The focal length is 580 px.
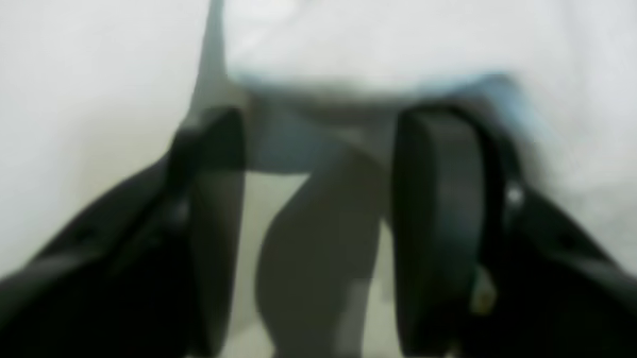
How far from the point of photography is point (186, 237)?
8.8 centimetres

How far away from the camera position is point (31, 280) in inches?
2.83

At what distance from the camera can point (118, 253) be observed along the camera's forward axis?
8.1cm

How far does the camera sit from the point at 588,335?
7.1 cm

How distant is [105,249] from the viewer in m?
0.080

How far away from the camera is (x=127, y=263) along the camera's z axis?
0.264 ft

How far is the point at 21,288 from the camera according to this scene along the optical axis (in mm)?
70

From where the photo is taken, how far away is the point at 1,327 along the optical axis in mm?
63
